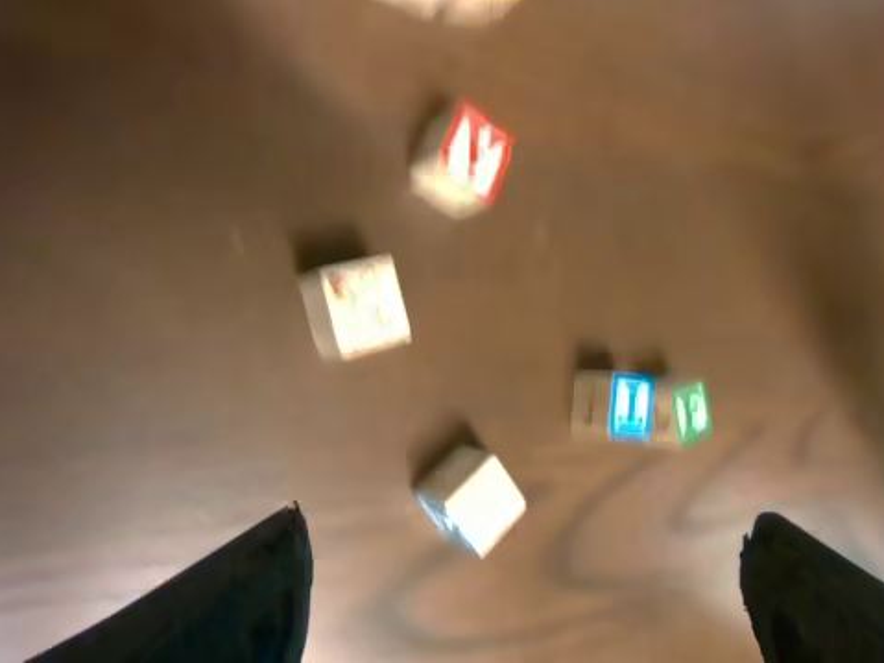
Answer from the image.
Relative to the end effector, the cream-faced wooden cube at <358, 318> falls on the left.
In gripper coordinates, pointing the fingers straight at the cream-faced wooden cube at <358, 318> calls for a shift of 6.3 cm to the left and 2.2 cm down.
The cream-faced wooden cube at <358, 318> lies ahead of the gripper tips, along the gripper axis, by 13.2 cm.
